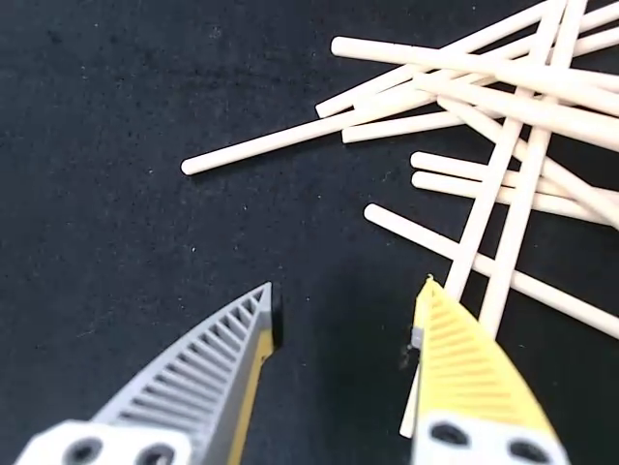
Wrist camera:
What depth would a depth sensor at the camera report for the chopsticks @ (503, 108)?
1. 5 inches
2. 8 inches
1. 5 inches
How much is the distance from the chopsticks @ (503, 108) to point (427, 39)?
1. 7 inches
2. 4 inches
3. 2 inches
3. 2 inches
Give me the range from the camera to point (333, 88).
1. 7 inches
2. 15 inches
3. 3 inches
1. 7 inches
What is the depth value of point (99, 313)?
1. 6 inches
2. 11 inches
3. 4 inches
1. 6 inches
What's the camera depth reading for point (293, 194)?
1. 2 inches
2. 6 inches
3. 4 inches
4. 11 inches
2. 6 inches
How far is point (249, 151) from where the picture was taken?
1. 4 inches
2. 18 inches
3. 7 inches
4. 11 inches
3. 7 inches
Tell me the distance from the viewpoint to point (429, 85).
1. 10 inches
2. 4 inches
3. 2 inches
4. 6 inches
4. 6 inches
